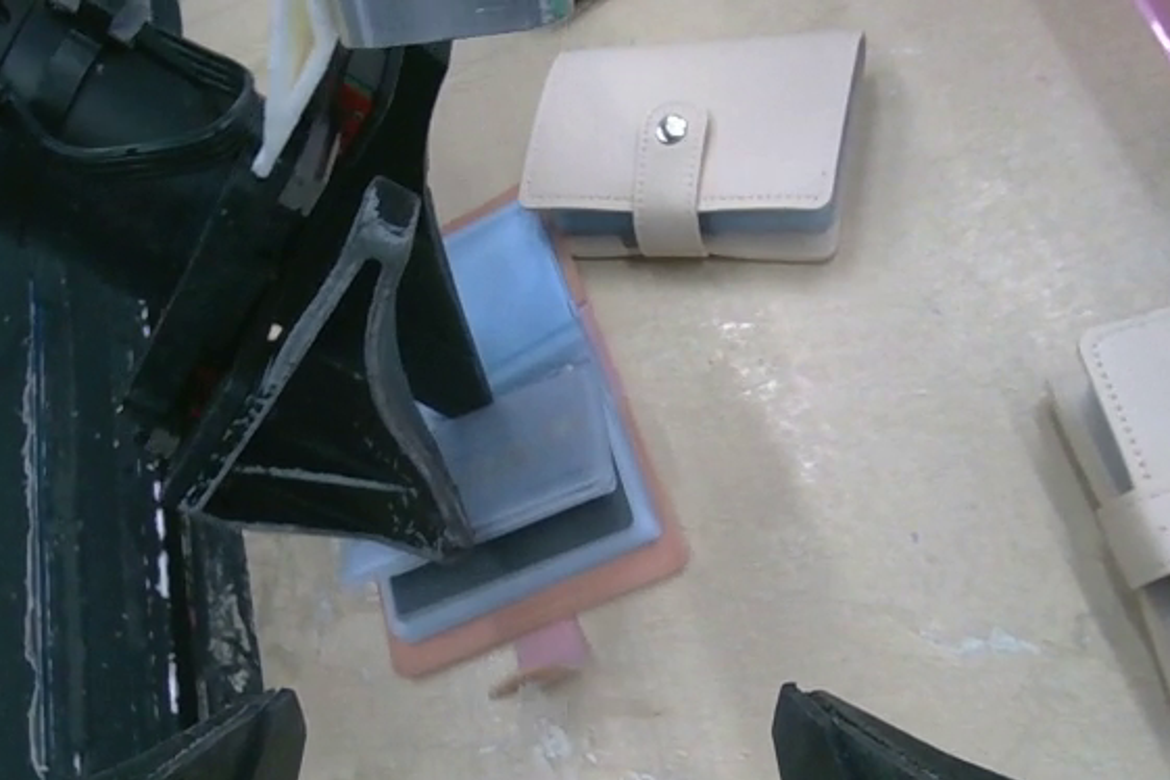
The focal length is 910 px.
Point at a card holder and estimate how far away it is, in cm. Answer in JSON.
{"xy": [691, 134], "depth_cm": 28.7}
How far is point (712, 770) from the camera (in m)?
0.263
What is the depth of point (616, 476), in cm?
29.3
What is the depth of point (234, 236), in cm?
18.3
